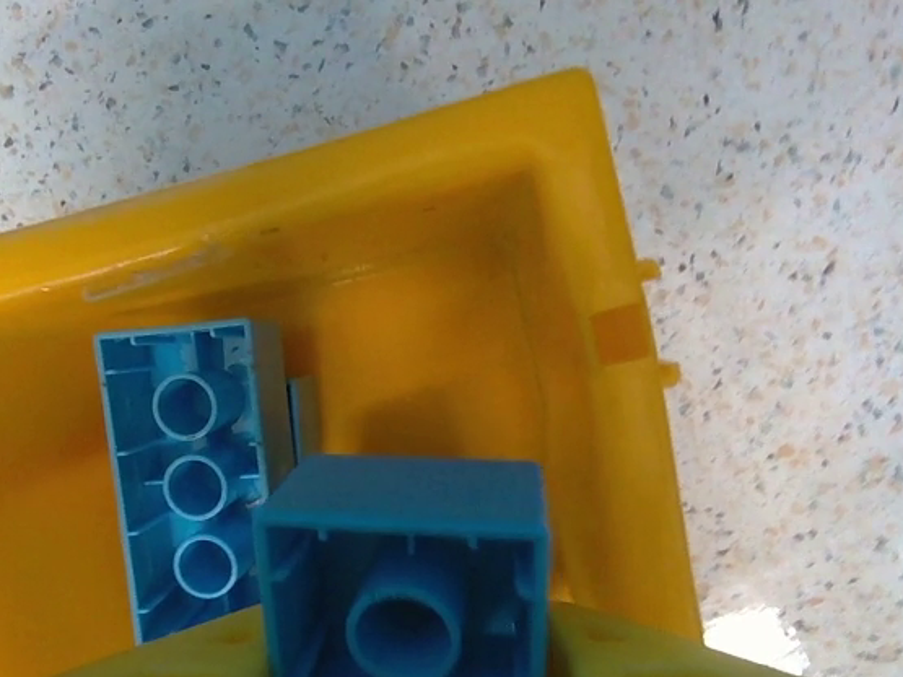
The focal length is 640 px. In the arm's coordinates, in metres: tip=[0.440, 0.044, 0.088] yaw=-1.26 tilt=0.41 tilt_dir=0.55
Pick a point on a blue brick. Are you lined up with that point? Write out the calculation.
Blue brick: at (404, 570)
Where the gripper would land: (415, 633)
Offset right in the picture ≈ 0.001 m
Offset up in the picture ≈ 0.016 m
Picture right, in the arm's axes = (cos(yaw), sin(yaw)) = (cos(-1.26), sin(-1.26)) = (0.306, -0.952)
Picture up, in the arm's axes = (-sin(yaw), cos(yaw)) = (0.952, 0.306)
Move = offset right · picture right + offset up · picture up = 0.001 · (0.306, -0.952) + 0.016 · (0.952, 0.306) = (0.016, 0.004) m
Goal = tip + move = (0.440, 0.044) + (0.016, 0.004) = (0.456, 0.048) m
Length of the move = √(0.016² + 0.004²) = 0.016 m
Lined up (within 0.02 m)? 0.016 < 0.02, so yes
